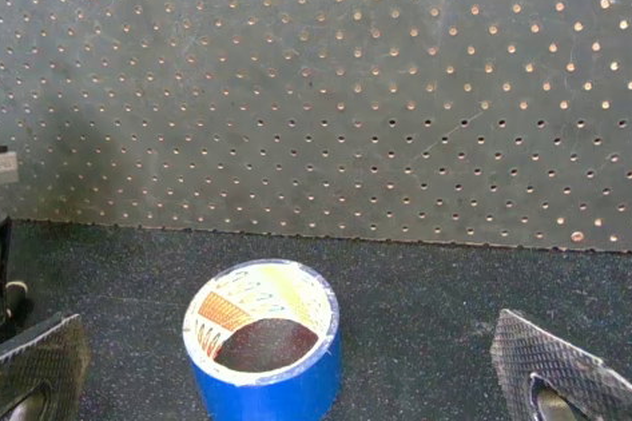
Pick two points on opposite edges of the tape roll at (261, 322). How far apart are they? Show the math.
Actual size ≈ 8.3 cm
Edges: (183, 340), (338, 340)
Size in pixels = 338 - 183 = 155 px
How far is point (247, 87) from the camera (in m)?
0.346
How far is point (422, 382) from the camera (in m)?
0.258
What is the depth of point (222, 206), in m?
0.399
